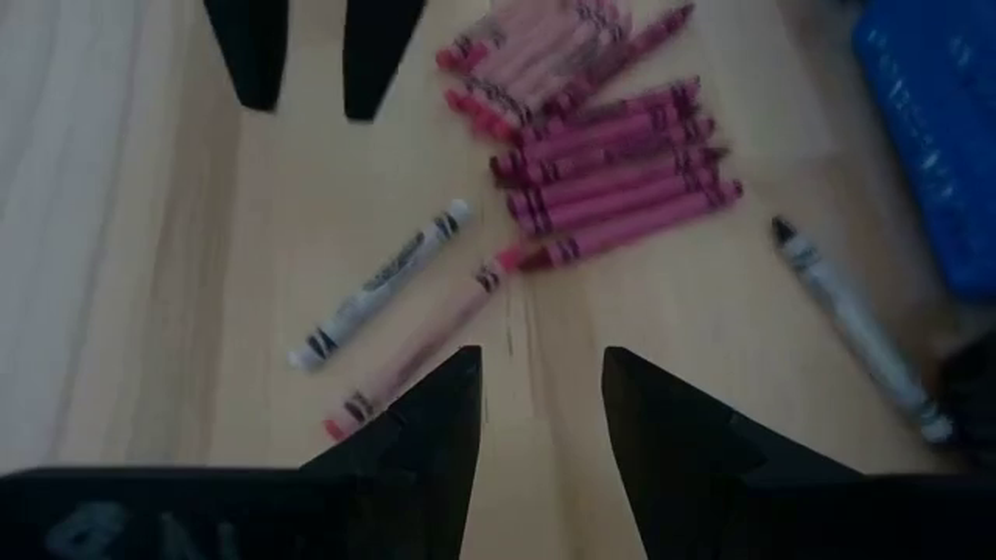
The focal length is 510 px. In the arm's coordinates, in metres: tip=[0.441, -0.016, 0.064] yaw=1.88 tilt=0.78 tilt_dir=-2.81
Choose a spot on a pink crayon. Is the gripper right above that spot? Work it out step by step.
Pink crayon: pixel (375, 394)
Going straight down, the gripper lands at: (537, 421)
Gap right in the image ≈ -0.053 m
Gap up in the image ≈ 0.009 m
Image right, in the arm's axes = (cos(yaw), sin(yaw)) = (cos(1.88), sin(1.88)) = (-0.304, 0.953)
Image up, in the arm's axes = (-sin(yaw), cos(yaw)) = (-0.953, -0.304)
Move = gap right * image right + gap up * image up = -0.053 * (-0.304, 0.953) + 0.009 * (-0.953, -0.304) = (0.008, -0.053) m
Target = tip + move = (0.441, -0.016) + (0.008, -0.053) = (0.449, -0.069) m
Distance to move = sqrt(0.008^2 + (-0.053)^2) = 0.054 m
Lined up (within 0.02 m)? 0.054 >= 0.02, so no
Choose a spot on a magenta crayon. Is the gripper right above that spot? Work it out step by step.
Magenta crayon: pixel (620, 178)
Going straight down, the gripper lands at: (537, 421)
Gap right in the image ≈ 0.034 m
Gap up in the image ≈ 0.088 m
Image right, in the arm's axes = (cos(yaw), sin(yaw)) = (cos(1.88), sin(1.88)) = (-0.304, 0.953)
Image up, in the arm's axes = (-sin(yaw), cos(yaw)) = (-0.953, -0.304)
Move = gap right * image right + gap up * image up = 0.034 * (-0.304, 0.953) + 0.088 * (-0.953, -0.304) = (-0.094, 0.006) m
Target = tip + move = (0.441, -0.016) + (-0.094, 0.006) = (0.347, -0.010) m
Distance to move = sqrt((-0.094)^2 + 0.006^2) = 0.094 m
Lined up (within 0.02 m)? 0.094 >= 0.02, so no
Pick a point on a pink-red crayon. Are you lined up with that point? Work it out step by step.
Pink-red crayon: pixel (607, 235)
Going straight down, the gripper lands at: (537, 421)
Gap right in the image ≈ 0.028 m
Gap up in the image ≈ 0.065 m
Image right, in the arm's axes = (cos(yaw), sin(yaw)) = (cos(1.88), sin(1.88)) = (-0.304, 0.953)
Image up, in the arm's axes = (-sin(yaw), cos(yaw)) = (-0.953, -0.304)
Move = gap right * image right + gap up * image up = 0.028 * (-0.304, 0.953) + 0.065 * (-0.953, -0.304) = (-0.070, 0.007) m
Target = tip + move = (0.441, -0.016) + (-0.070, 0.007) = (0.371, -0.009) m
Distance to move = sqrt((-0.070)^2 + 0.007^2) = 0.070 m
Lined up (within 0.02 m)? 0.070 >= 0.02, so no
